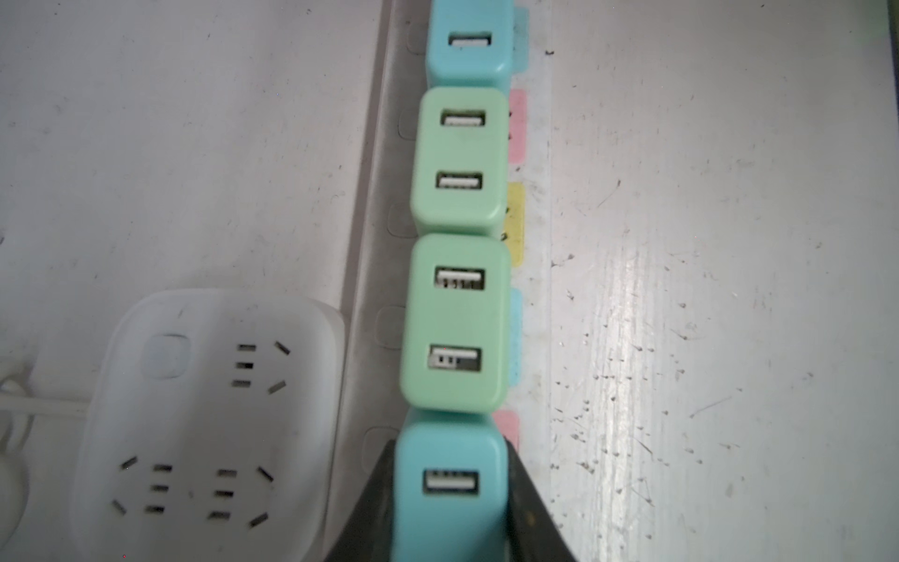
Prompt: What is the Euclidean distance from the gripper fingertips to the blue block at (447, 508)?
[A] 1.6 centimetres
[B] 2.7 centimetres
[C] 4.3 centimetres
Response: [B] 2.7 centimetres

